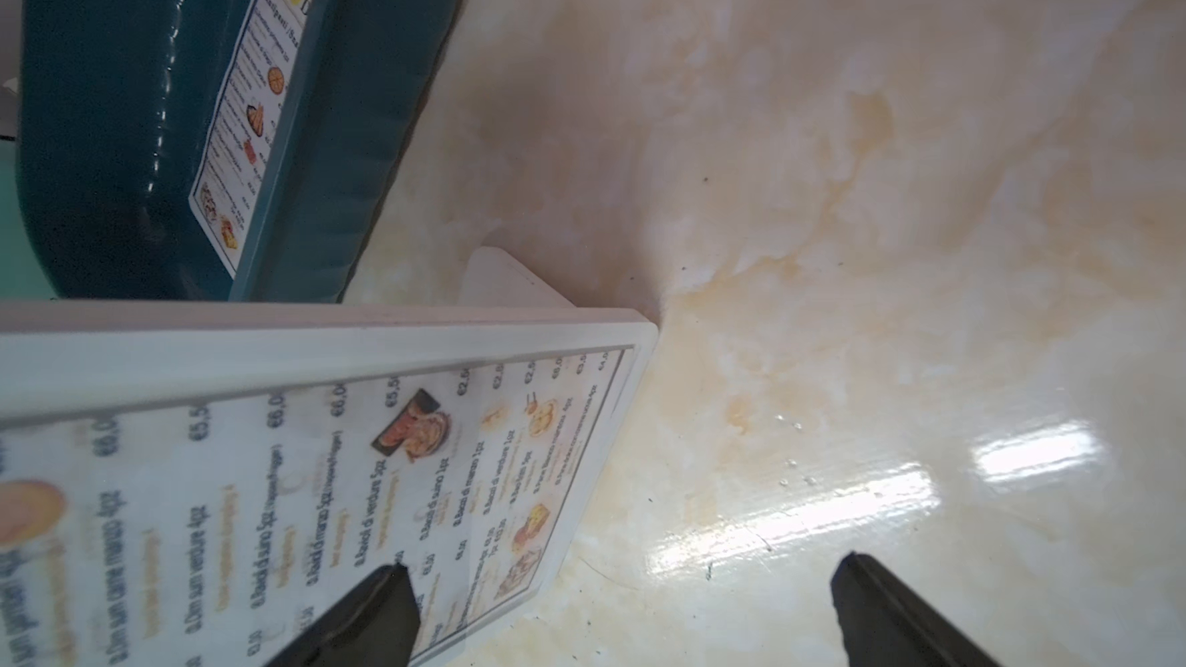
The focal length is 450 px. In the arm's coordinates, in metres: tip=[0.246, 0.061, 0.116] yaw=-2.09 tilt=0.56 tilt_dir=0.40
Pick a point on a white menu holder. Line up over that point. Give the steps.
White menu holder: pixel (238, 454)
Spot straight below the gripper: (744, 423)
Offset right in the image ≈ -0.081 m
Offset up in the image ≈ 0.024 m, ignoring height (the point only appears below the landing spot because of the viewpoint)
Image right, in the arm's axes = (cos(yaw), sin(yaw)) = (cos(-2.09), sin(-2.09)) = (-0.496, -0.868)
Image up, in the arm's axes = (-sin(yaw), cos(yaw)) = (0.868, -0.496)
Move = offset right * image right + offset up * image up = -0.081 * (-0.496, -0.868) + 0.024 * (0.868, -0.496) = (0.061, 0.058) m
Target = tip + move = (0.246, 0.061) + (0.061, 0.058) = (0.307, 0.119) m
Distance to move = sqrt(0.061^2 + 0.058^2) = 0.084 m
Lined up to begin with (within 0.02 m)? 0.084 >= 0.02, so no
